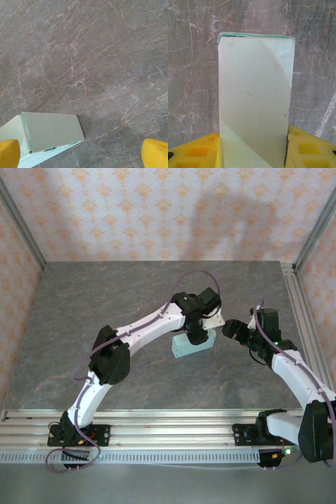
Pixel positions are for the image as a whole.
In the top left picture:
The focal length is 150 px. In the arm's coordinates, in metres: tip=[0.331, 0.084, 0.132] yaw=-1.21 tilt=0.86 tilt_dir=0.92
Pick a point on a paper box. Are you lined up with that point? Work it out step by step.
Paper box: pixel (51, 131)
Going straight down, the gripper lands at: (128, 136)
Offset right in the picture ≈ -0.065 m
Offset up in the picture ≈ 0.007 m
Picture right, in the arm's axes = (cos(yaw), sin(yaw)) = (cos(-1.21), sin(-1.21)) = (0.353, -0.936)
Picture up, in the arm's axes = (-sin(yaw), cos(yaw)) = (0.936, 0.353)
Move = offset right × picture right + offset up × picture up = -0.065 × (0.353, -0.936) + 0.007 × (0.936, 0.353) = (-0.016, 0.063) m
Goal = tip + move = (0.331, 0.084) + (-0.016, 0.063) = (0.315, 0.147) m
Length of the move = √((-0.016)² + 0.063²) = 0.065 m
Lined up (within 0.02 m)? 0.065 ≥ 0.02, so no
